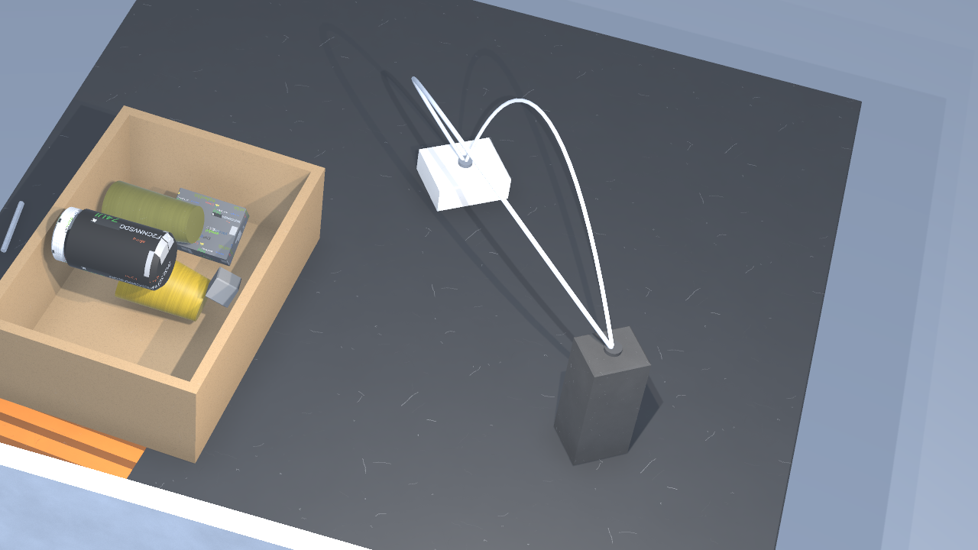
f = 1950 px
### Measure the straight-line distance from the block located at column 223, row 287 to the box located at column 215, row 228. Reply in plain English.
The vector from the block located at column 223, row 287 to the box located at column 215, row 228 has a length of 0.14 metres.

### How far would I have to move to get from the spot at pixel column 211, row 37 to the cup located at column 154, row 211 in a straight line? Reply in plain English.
Straight-line distance, the spot at pixel column 211, row 37 to the cup located at column 154, row 211: 0.42 metres.

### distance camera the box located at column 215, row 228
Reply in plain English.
The camera's distance to the box located at column 215, row 228 comes out to 2.34 metres.

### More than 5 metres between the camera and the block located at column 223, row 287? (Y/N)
N.

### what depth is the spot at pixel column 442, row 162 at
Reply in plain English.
Relative to the camera, the spot at pixel column 442, row 162 sits at a depth of 2.47 metres.

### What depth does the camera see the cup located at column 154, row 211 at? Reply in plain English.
Relative to the camera, the cup located at column 154, row 211 sits at a depth of 2.30 metres.

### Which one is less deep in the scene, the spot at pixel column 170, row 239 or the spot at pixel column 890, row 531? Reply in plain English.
Checking the spot at pixel column 170, row 239 against the spot at pixel column 890, row 531, the one with less depth is the spot at pixel column 170, row 239.

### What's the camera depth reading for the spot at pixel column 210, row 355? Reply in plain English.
The range from the camera to the spot at pixel column 210, row 355 is 2.10 metres.

